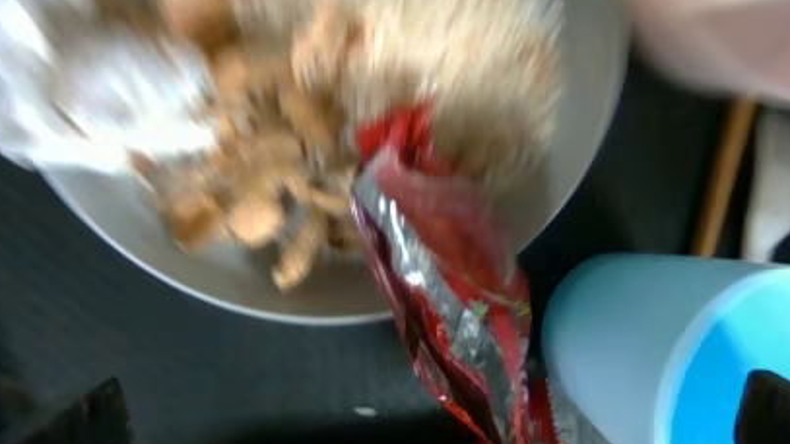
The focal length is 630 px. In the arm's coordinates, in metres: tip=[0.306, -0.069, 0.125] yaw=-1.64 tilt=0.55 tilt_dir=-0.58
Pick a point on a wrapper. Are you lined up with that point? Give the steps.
Wrapper: pixel (447, 282)
Spot straight below the gripper: (335, 295)
Gap right in the image ≈ 0.021 m
Gap up in the image ≈ 0.010 m
Image right, in the arm's axes = (cos(yaw), sin(yaw)) = (cos(-1.64), sin(-1.64)) = (-0.069, -0.998)
Image up, in the arm's axes = (-sin(yaw), cos(yaw)) = (0.998, -0.069)
Move = gap right × image right + gap up × image up = 0.021 × (-0.069, -0.998) + 0.010 × (0.998, -0.069) = (0.009, -0.022) m
Goal = tip + move = (0.306, -0.069) + (0.009, -0.022) = (0.315, -0.091) m
Distance to move = √(0.009² + (-0.022)²) = 0.024 m
Lined up (within 0.02 m)? 0.024 ≥ 0.02, so no
